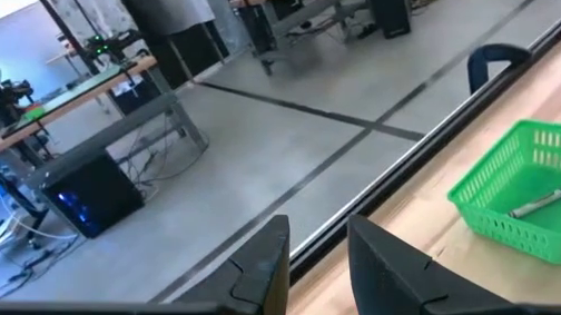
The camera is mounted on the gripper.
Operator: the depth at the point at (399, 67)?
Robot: 2961 millimeters.
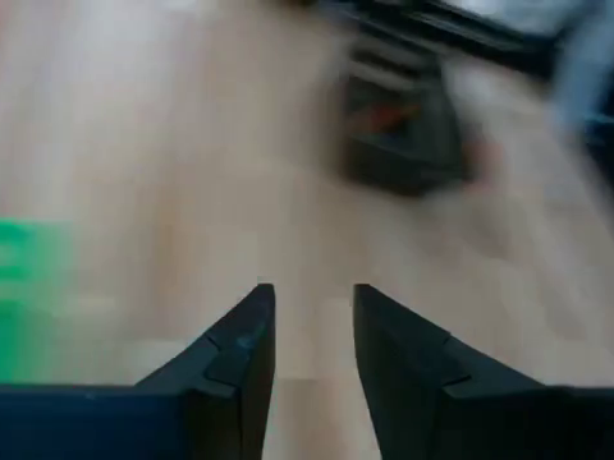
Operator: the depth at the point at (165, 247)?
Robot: 229 millimeters.
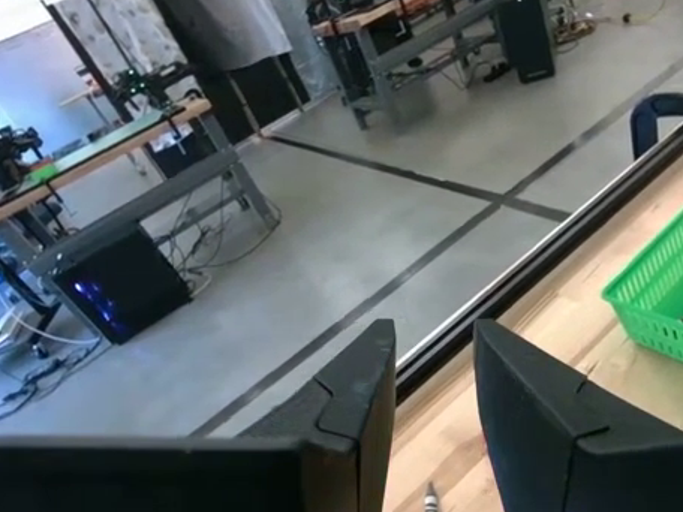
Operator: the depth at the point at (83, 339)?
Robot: 3049 millimeters.
